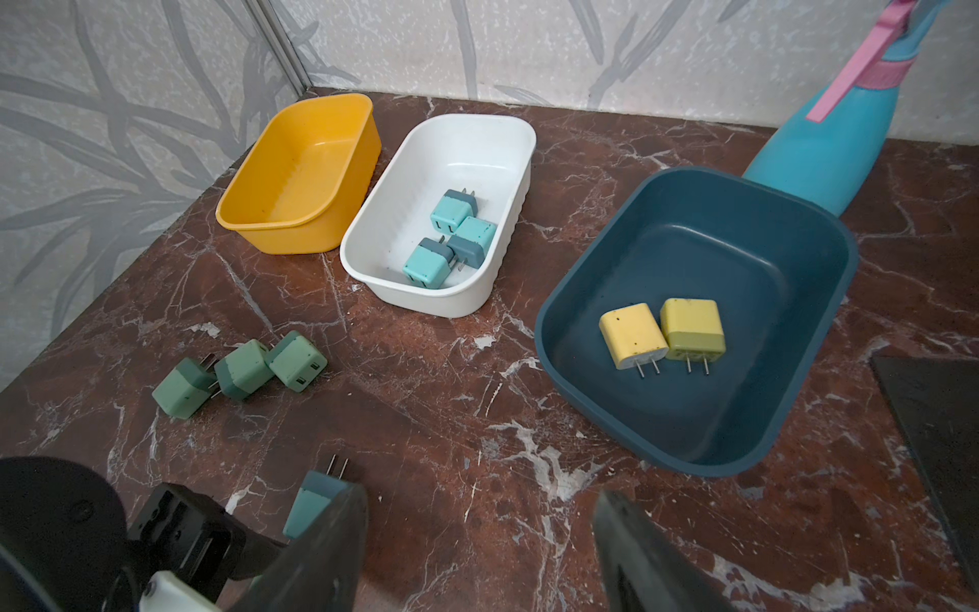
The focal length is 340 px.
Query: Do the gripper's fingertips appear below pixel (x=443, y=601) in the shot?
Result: no
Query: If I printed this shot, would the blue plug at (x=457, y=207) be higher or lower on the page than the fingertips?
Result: higher
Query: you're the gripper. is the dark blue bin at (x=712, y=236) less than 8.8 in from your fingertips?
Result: no
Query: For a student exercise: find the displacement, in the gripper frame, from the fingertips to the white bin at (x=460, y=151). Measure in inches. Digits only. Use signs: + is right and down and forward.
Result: -1.1, -2.2, 17.5
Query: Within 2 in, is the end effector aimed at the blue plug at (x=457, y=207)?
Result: yes
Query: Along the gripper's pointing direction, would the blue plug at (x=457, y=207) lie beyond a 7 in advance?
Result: yes
